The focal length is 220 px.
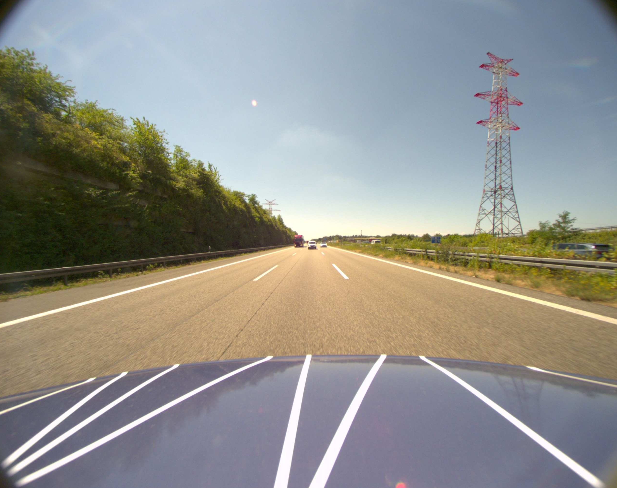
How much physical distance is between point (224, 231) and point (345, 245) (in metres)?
28.1

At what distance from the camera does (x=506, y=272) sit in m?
8.70

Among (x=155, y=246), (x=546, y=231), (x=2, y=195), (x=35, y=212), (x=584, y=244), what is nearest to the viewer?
(x=2, y=195)

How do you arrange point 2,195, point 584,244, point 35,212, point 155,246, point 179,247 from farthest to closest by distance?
point 584,244 > point 179,247 > point 155,246 > point 35,212 > point 2,195

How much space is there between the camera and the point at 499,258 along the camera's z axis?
9219 mm

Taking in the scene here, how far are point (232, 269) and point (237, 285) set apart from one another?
5.78m

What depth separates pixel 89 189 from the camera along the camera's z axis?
12.7m

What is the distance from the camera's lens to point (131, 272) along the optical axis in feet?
46.6

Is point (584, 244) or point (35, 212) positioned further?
point (584, 244)

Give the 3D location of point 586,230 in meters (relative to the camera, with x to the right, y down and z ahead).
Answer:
(41.80, -1.99, 33.14)

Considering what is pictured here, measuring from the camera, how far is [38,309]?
20.0 feet

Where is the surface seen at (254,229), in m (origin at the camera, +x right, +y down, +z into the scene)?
(-12.22, -3.10, 49.12)

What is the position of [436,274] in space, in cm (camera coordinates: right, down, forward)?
(593, 143, 1021)

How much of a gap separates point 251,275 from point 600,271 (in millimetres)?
12099

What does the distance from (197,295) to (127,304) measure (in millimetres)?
1809

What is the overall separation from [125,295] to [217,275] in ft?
14.4

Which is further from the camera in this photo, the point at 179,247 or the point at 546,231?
the point at 546,231

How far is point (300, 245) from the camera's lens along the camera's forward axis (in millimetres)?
68803

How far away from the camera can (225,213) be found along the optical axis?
33.7 metres

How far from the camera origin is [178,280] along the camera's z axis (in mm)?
10624

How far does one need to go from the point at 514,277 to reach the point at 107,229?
22395 millimetres

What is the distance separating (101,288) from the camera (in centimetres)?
886

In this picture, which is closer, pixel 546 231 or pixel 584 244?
pixel 584 244
